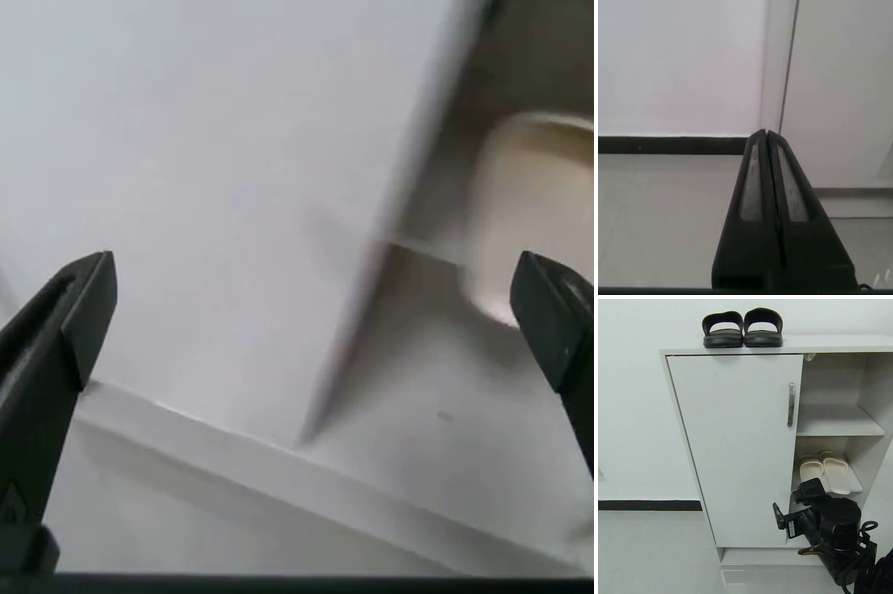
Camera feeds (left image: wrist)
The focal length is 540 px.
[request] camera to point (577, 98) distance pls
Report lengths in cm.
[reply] Approx. 45.0 centimeters
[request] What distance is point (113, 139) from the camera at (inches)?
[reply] Approx. 10.3 inches
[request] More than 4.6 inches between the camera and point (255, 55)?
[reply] Yes
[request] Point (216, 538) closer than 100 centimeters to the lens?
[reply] Yes
